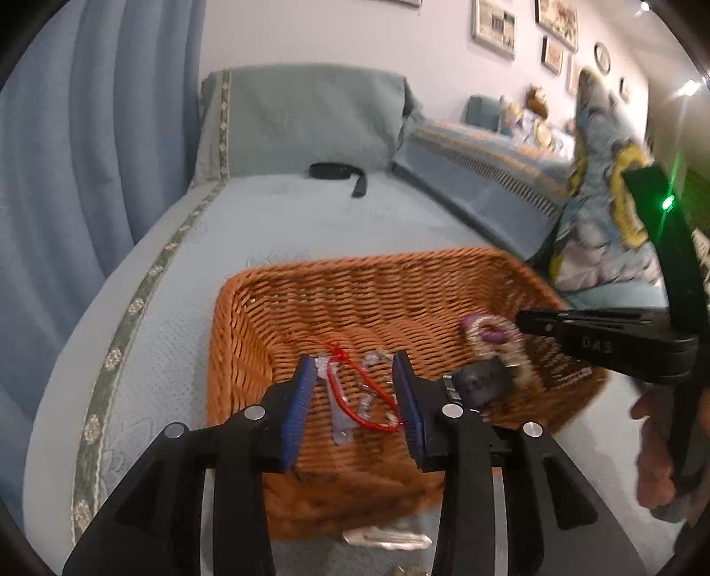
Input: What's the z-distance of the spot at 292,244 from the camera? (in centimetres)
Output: Roughly 39.4 cm from the viewpoint.
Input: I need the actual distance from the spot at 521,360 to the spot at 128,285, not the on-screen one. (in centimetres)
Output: approx 48.0 cm
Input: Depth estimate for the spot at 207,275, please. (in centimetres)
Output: I'd estimate 31.6 cm.
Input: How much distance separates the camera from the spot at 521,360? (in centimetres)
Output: Maybe 18.8 cm.
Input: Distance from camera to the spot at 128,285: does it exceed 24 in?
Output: no
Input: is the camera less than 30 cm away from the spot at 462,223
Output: no
